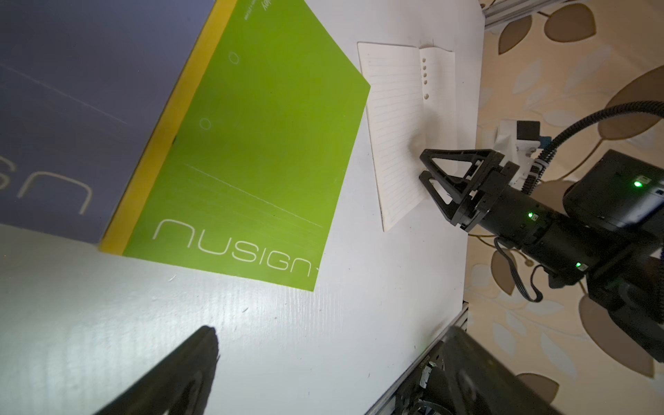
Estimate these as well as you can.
[INFO] the green cover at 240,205 approach depth from fingertips: 9 cm.
[INFO] the lined page at 390,64 approach depth from fingertips: 28 cm.
[INFO] the green cover left or right of hand: Left.
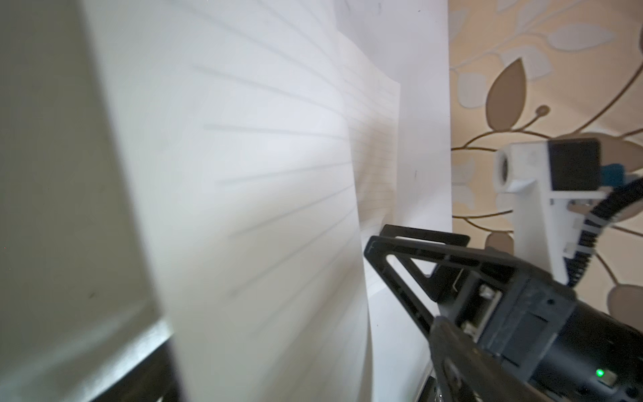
[INFO] the lined page at 371,92 approach depth from fingertips: 17 cm.
[INFO] the lined page at 371,92 left or right of hand: Right.
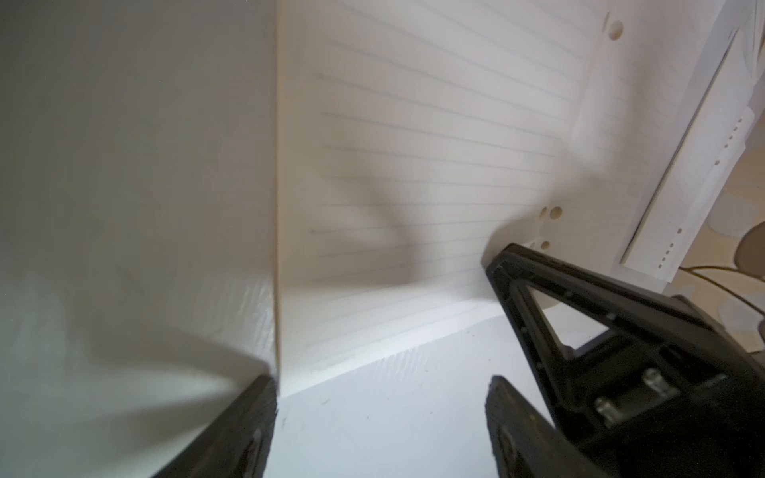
[INFO] the lined page at 431,95 approach depth from fingertips: 4 cm.
[INFO] the lined page at 431,95 left or right of hand: Right.
